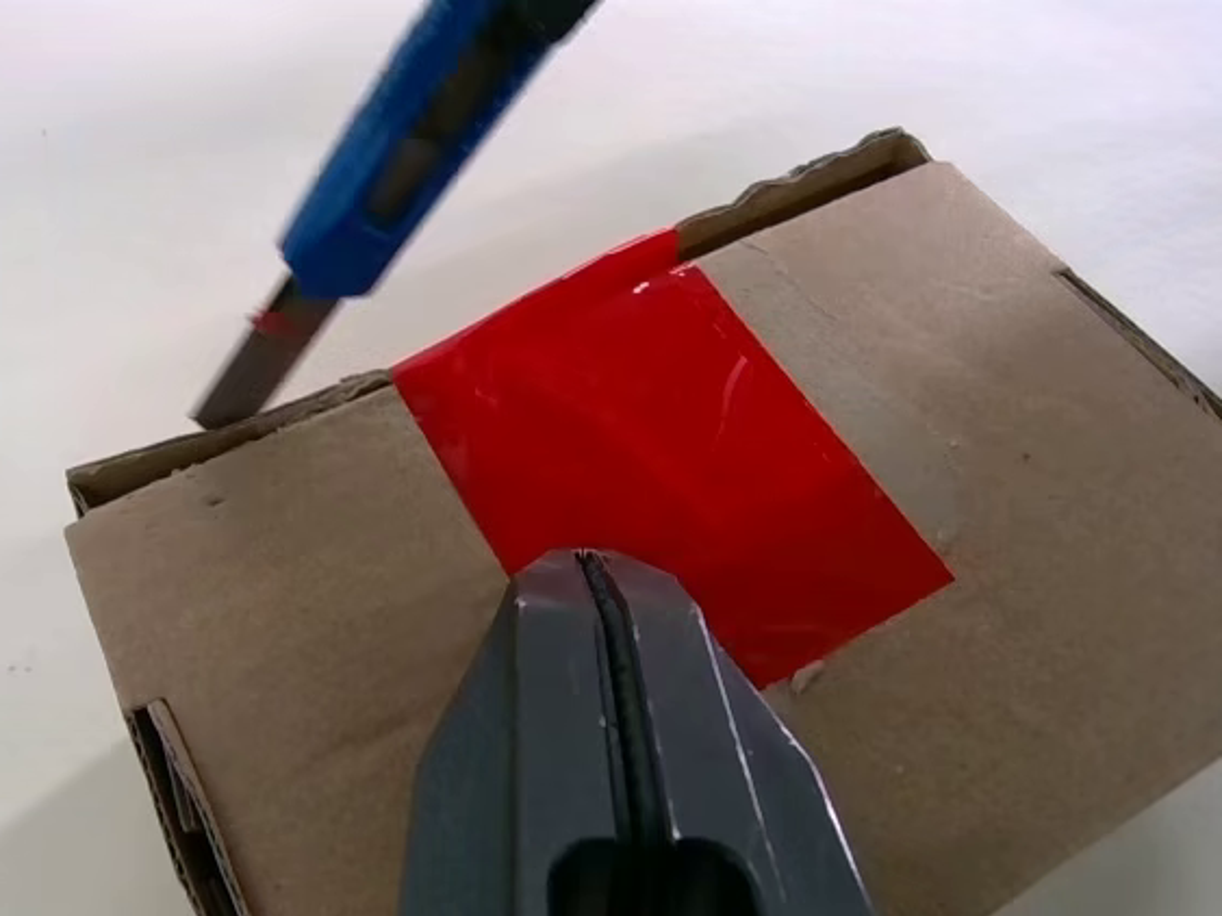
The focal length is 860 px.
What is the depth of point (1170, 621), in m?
0.10
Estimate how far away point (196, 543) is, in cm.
10.7
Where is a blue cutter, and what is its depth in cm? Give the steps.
Location: (413, 133)
Edges: (327, 156), (418, 228)
Span in the image = √((418 − 327)² + (228 − 156)²) = 116 px
True span ≈ 1.3 cm
Depth = focal length × true span ÷ span in the image = 860 × 1.3 ÷ 116 = 9.6 cm
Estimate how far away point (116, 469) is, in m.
0.12
